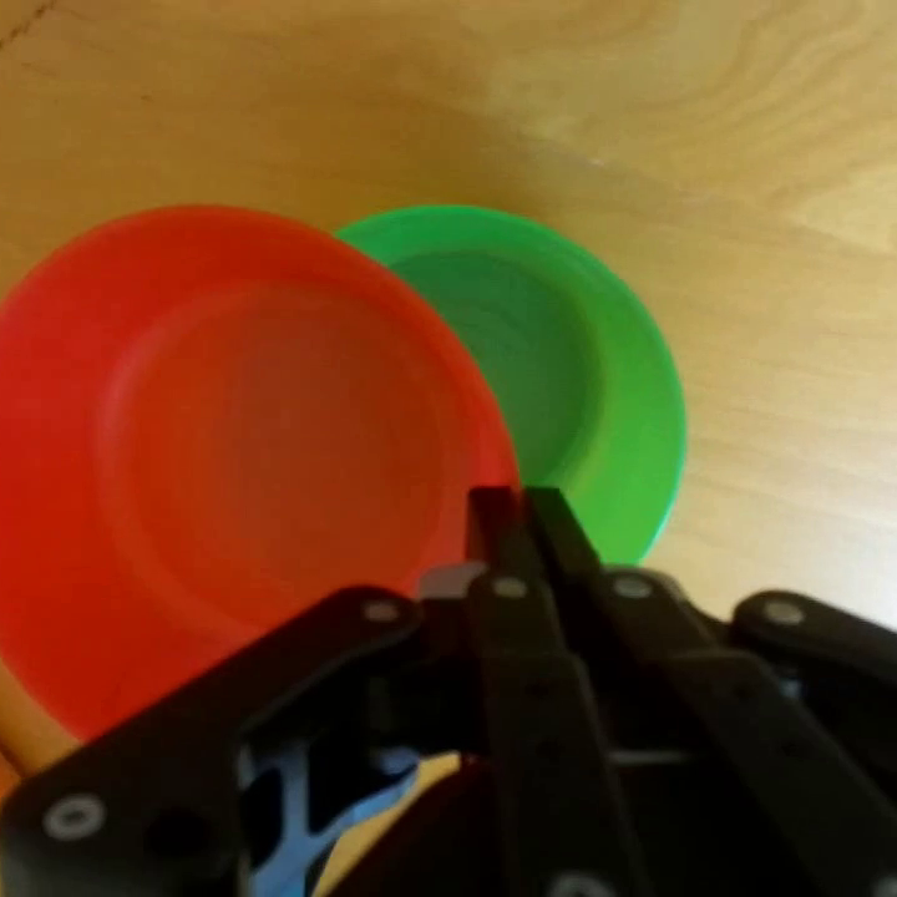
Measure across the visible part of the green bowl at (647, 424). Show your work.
Physical size ~ 9.7 cm
Opposite edges: (442, 206), (671, 510)
Size in the image = sqrt((671 - 442)**2 + (510 - 206)**2) = 381 px
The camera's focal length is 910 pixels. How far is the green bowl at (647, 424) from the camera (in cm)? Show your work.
Depth = focal length * physical size / size in the image = 910 * 9.7 / 381 = 23.2 cm
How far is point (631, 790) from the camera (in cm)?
9.0
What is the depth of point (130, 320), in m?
0.200
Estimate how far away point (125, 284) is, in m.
0.190
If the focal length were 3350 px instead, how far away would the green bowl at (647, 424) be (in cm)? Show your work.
Depth = focal length * physical size / size in the image = 3350 * 9.7 / 381 = 85.3 cm
